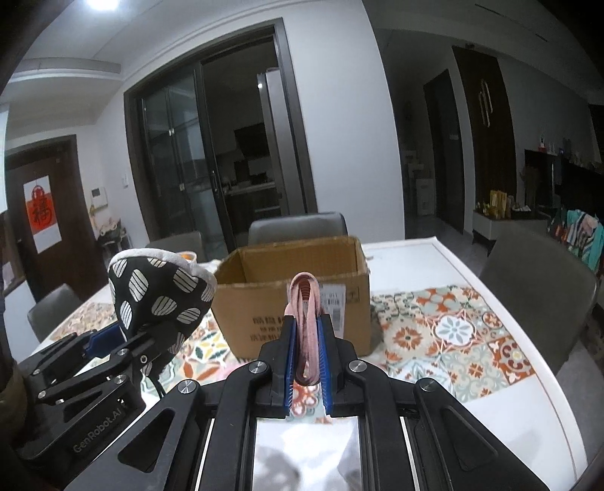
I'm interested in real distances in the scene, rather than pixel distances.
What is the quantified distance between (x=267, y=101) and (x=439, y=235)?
7.909 feet

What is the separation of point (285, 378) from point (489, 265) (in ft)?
2.083

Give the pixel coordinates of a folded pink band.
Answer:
(306,325)

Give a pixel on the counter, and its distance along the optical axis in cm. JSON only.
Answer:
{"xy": [434, 264], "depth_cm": 54.6}

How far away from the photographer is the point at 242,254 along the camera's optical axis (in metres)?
0.439

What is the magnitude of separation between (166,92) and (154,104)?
6.55 inches

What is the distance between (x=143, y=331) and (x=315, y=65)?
5.390ft

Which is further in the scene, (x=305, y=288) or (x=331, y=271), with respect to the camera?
(x=331, y=271)

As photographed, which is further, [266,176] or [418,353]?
[266,176]

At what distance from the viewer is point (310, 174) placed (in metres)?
1.444

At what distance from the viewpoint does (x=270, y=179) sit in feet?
11.964

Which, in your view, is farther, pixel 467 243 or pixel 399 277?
pixel 467 243

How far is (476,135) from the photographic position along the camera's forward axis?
1.663 metres

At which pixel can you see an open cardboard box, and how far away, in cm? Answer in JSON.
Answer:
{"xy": [261, 305], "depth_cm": 30.7}

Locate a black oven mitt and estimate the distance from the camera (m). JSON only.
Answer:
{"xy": [159, 295], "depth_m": 0.131}

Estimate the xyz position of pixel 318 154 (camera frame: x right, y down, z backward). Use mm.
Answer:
(83, -672, -1374)

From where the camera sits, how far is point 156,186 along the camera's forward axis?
5.605ft

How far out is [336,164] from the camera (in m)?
1.387

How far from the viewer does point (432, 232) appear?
8.686ft

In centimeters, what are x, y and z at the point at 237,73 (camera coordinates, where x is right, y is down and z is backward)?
(-82.9, -228.0, -207.8)

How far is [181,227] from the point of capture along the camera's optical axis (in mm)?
1852
